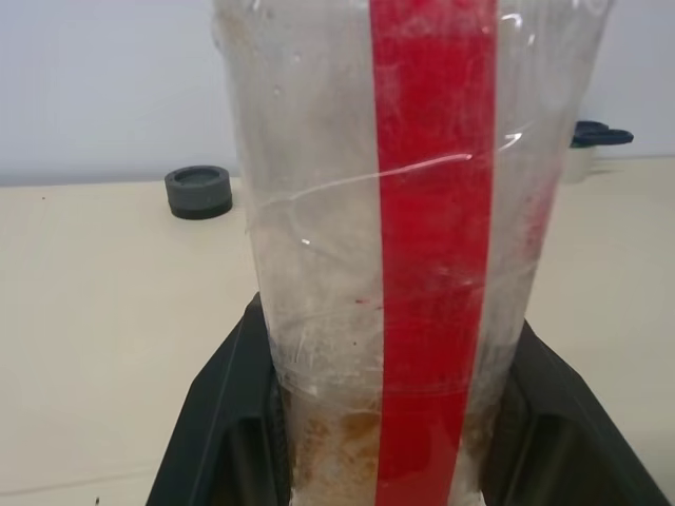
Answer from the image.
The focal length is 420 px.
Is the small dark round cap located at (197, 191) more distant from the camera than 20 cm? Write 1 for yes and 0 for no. 1
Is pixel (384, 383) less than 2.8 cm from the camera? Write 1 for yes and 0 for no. 0
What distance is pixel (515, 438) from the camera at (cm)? 6.2 cm
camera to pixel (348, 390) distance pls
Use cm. 6.2 cm
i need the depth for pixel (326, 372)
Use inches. 2.5 in
